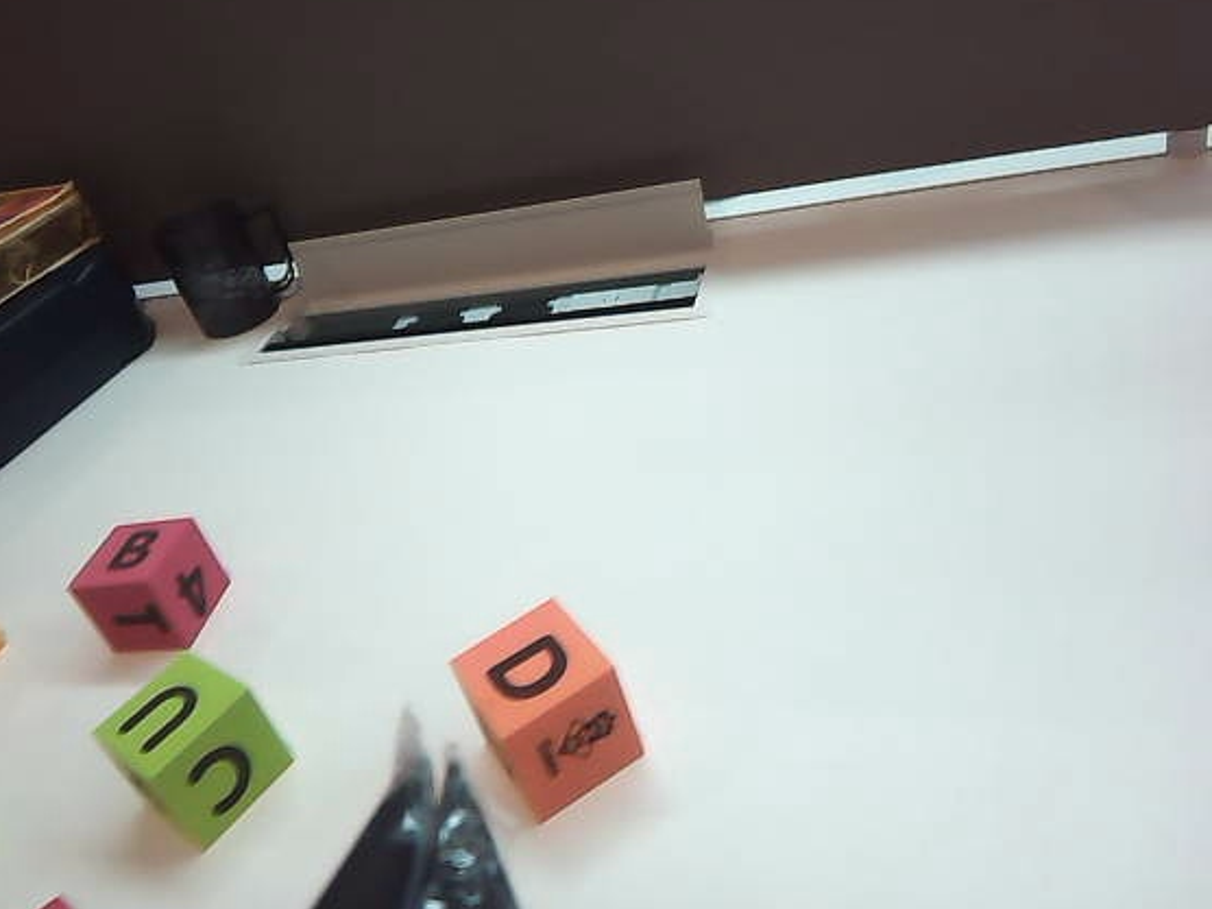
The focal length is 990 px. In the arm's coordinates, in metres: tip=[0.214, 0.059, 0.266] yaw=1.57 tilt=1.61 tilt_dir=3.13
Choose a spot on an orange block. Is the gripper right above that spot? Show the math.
Orange block: at (548, 707)
Where the gripper would land: below the picture
Offset right in the picture: about -0.042 m
Offset up in the picture: about 0.198 m
Picture right, in the arm's axes = (cos(yaw), sin(yaw)) = (cos(1.57), sin(1.57)) = (0.001, 1.000)
Picture up, in the arm's axes = (-sin(yaw), cos(yaw)) = (-1.000, 0.001)
Move = offset right * picture right + offset up * picture up = -0.042 * (0.001, 1.000) + 0.198 * (-1.000, 0.001) = (-0.198, -0.042) m
Goal = tip + move = (0.214, 0.059) + (-0.198, -0.042) = (0.016, 0.017) m
Distance to move = sqrt((-0.198)^2 + (-0.042)^2) = 0.202 m
Lined up (within 0.02 m)? 0.202 >= 0.02, so no
